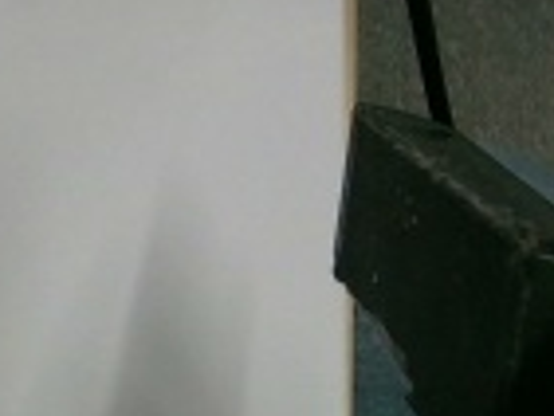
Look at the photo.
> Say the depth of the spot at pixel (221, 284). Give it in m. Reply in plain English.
In this image, the depth of the spot at pixel (221, 284) is roughly 0.163 metres.
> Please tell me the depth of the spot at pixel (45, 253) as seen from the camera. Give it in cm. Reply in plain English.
The depth of the spot at pixel (45, 253) is 15.6 centimetres.
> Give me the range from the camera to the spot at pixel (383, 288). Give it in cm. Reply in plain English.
In this image, the depth of the spot at pixel (383, 288) is roughly 9.9 centimetres.
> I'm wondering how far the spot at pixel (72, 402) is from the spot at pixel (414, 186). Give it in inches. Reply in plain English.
The real-world distance between the spot at pixel (414, 186) and the spot at pixel (72, 402) is approximately 3.0 inches.
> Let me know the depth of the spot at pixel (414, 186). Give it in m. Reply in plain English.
The z-distance from the camera to the spot at pixel (414, 186) is 0.093 metres.
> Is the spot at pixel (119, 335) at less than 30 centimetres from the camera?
Yes.
